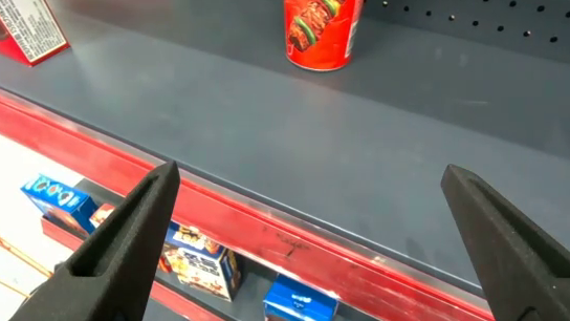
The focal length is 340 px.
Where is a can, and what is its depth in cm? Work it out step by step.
Location: (322, 16)
Endpoints: (285, 33), (354, 33)
Size in the image = 354 - 285 = 69 px
Real size ≈ 6.3 cm
Depth = focal length * real size / size in the image = 340 * 6.3 / 69 = 31.0 cm
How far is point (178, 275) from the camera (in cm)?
57.7
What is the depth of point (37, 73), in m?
0.329
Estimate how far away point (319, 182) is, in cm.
24.6
